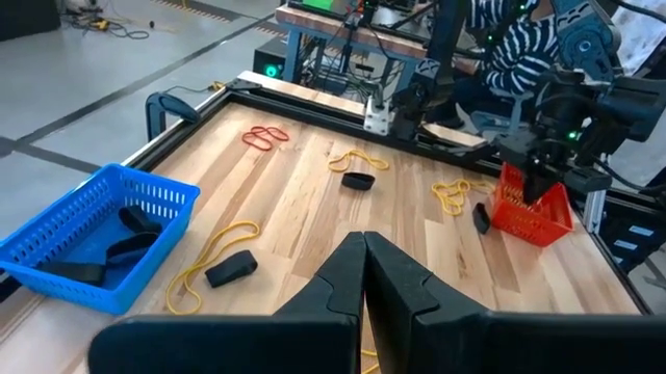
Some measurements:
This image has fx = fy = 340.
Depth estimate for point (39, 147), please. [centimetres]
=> 172.0 cm
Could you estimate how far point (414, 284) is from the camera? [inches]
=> 2.7 in
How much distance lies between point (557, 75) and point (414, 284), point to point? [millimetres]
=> 539 mm
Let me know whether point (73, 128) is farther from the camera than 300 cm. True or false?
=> false
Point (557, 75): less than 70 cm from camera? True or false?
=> true
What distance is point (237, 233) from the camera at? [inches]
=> 16.7 in
